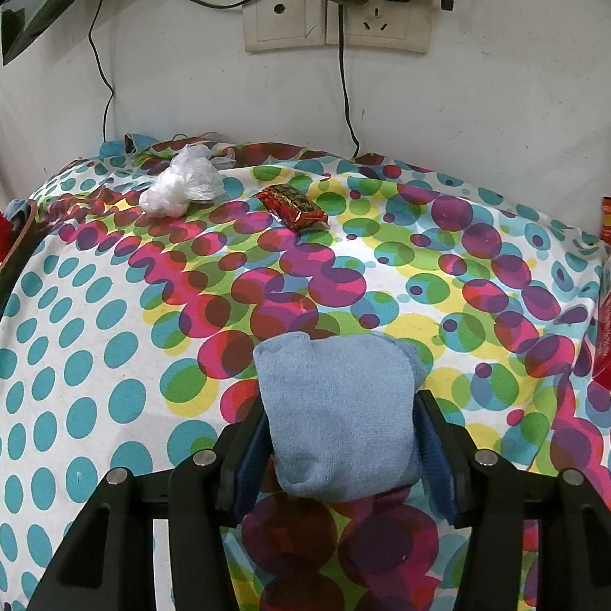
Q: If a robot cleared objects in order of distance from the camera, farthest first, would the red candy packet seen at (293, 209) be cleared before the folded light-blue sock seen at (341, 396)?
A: yes
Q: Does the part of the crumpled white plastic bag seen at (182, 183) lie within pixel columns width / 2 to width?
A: no
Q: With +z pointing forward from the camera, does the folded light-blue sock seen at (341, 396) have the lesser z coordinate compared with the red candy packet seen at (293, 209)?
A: yes
